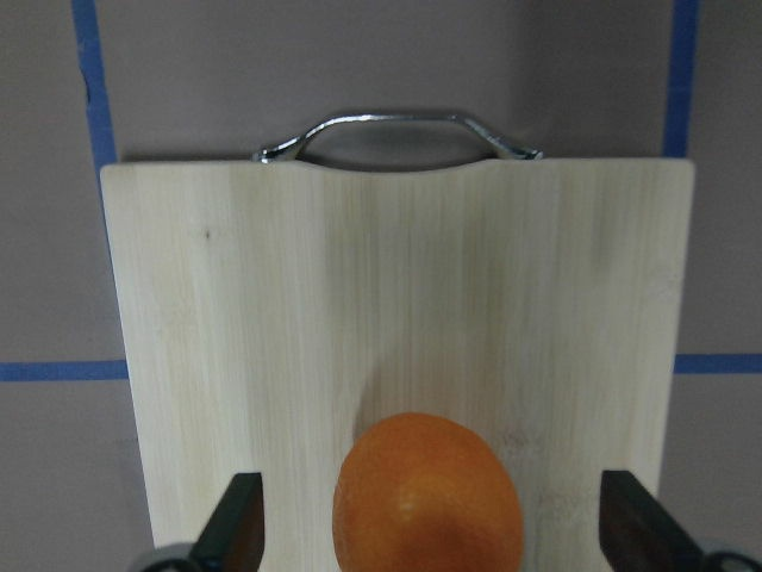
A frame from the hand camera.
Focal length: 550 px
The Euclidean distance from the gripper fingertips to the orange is 1.3 in.
